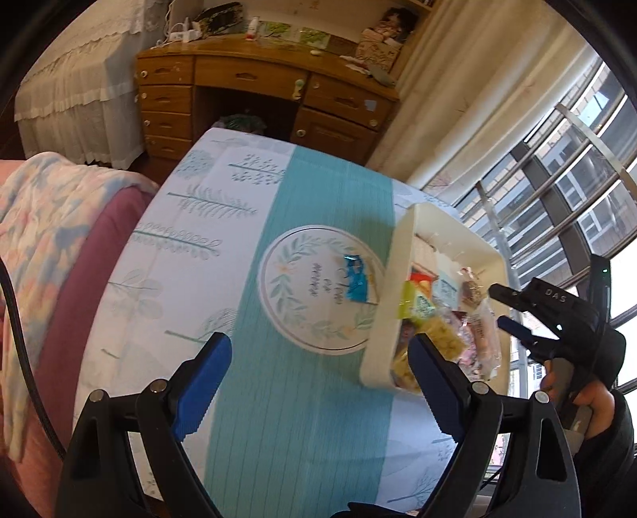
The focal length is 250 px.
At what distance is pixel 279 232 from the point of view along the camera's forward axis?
381mm

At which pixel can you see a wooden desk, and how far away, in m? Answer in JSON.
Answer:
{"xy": [254, 87], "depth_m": 0.769}

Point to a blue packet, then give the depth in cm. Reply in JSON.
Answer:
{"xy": [354, 277], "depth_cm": 37.6}

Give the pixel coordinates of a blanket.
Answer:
(43, 255)

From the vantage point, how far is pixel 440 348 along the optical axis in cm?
24.5

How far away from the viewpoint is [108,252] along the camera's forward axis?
18.64 inches

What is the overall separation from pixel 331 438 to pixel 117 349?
303 mm

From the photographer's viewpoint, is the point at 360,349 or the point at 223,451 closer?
the point at 223,451

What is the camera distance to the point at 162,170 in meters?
1.127

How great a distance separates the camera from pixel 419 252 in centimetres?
39.3

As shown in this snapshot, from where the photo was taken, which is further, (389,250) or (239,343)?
(389,250)

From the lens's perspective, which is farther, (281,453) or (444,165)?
(444,165)

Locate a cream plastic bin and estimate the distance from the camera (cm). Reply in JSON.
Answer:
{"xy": [402, 255], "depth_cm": 34.6}

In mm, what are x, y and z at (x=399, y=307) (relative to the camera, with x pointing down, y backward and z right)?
(43, -274, 95)

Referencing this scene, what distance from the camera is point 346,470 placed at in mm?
245

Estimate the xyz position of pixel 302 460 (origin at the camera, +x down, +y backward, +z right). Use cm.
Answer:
(23.7, -24.0, -1.9)

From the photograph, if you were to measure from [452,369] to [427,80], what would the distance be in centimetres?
85.3

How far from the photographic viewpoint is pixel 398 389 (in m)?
0.224

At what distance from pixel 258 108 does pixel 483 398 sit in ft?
5.050

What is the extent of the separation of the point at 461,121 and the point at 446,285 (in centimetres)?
34.0

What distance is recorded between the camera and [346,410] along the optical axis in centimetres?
28.6
